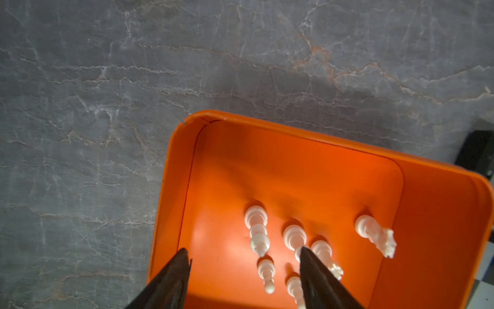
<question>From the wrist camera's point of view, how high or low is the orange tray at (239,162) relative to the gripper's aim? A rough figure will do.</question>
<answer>up: 19 mm</answer>
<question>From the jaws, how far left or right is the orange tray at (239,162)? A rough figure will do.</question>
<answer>left: 4 mm</answer>
